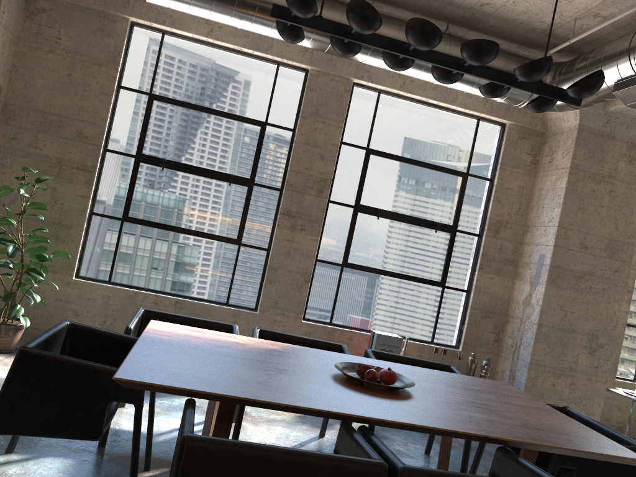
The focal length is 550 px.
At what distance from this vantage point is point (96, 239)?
5314 mm

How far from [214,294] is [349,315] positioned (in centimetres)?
141

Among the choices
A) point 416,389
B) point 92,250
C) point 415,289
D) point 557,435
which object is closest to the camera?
point 557,435

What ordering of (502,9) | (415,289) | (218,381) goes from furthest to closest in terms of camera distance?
(415,289)
(502,9)
(218,381)

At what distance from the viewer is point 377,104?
579 centimetres

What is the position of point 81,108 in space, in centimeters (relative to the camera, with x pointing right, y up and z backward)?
(-223, 123, -519)

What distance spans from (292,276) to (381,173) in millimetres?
1433

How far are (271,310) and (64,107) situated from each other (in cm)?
275

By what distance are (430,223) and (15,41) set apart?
14.4 ft

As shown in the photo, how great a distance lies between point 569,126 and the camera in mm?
5659

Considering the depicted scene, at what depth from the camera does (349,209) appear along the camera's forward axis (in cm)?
577

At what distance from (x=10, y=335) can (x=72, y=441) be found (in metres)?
1.78

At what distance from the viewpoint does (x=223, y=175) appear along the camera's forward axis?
551cm

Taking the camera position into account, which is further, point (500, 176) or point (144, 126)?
point (500, 176)

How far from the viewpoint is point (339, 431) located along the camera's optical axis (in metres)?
2.34

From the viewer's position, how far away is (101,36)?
17.1ft

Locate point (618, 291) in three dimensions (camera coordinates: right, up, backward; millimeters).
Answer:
(3080, -545, -5649)

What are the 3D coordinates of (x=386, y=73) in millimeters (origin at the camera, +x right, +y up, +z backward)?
(707, 1698, -5670)

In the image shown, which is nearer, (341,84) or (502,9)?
(502,9)

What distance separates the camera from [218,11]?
4.78 metres

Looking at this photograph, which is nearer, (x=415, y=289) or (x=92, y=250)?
(x=92, y=250)

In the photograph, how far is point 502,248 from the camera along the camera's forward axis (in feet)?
19.7

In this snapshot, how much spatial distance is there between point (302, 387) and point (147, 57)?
13.4 ft
